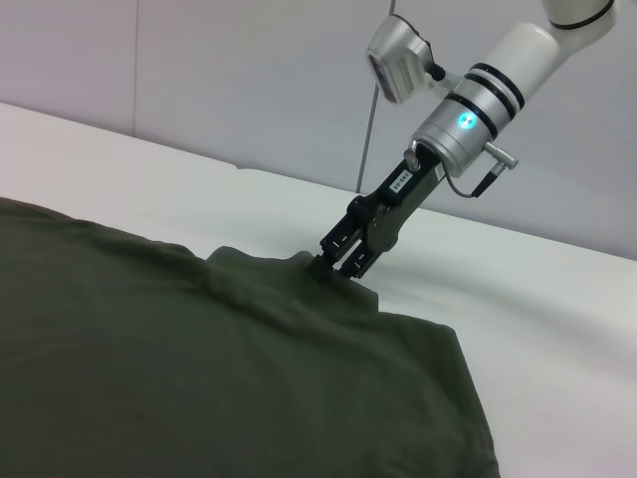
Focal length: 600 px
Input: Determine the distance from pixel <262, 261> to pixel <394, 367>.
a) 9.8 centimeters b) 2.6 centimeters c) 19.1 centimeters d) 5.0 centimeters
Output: c) 19.1 centimeters
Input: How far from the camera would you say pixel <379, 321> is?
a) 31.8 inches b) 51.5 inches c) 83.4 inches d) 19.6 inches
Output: d) 19.6 inches
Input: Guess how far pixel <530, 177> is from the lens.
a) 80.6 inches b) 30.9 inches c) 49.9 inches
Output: b) 30.9 inches
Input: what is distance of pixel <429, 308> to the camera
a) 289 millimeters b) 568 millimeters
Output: b) 568 millimeters
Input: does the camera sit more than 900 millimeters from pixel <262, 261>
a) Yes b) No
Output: b) No
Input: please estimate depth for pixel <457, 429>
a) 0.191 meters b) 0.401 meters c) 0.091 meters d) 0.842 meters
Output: b) 0.401 meters
